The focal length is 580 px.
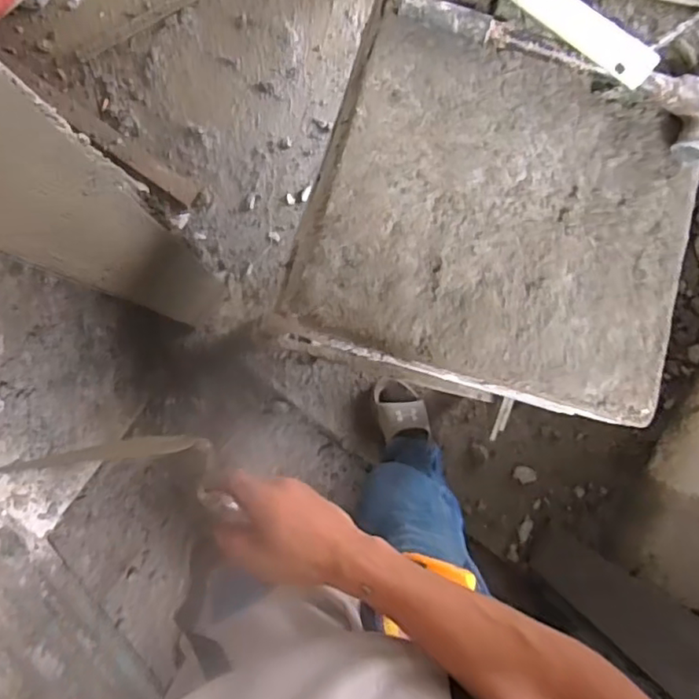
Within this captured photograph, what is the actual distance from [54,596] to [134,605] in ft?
0.583

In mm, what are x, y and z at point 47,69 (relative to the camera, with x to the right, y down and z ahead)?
(-777, -719, 1330)

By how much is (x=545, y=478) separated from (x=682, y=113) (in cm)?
94.8

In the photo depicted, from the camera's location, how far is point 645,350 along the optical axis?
1.829 ft

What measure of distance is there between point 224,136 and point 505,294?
1.025 metres

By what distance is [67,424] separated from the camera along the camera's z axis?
1.339m

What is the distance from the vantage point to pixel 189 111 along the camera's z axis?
135.5 cm

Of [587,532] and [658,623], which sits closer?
[658,623]

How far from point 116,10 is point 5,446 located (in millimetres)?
1123

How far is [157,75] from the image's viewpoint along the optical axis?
1352 millimetres

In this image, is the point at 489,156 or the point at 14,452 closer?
the point at 489,156

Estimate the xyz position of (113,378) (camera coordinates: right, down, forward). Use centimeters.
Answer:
(-56.1, 6.2, 134.1)

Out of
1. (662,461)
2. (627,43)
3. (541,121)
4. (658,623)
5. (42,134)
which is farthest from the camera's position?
(662,461)

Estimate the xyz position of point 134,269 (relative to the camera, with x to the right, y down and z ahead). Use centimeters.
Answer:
(-26.8, -10.2, 68.6)

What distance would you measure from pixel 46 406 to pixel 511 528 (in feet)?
3.561

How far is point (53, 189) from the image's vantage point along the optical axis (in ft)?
1.391

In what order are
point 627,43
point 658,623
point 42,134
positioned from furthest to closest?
1. point 658,623
2. point 627,43
3. point 42,134

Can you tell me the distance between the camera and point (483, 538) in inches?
52.36

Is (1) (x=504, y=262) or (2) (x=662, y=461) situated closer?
(1) (x=504, y=262)

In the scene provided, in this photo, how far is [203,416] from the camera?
1372 millimetres

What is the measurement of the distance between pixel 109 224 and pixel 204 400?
33.78 inches

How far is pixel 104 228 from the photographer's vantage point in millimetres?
540

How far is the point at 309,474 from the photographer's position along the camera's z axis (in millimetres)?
1349
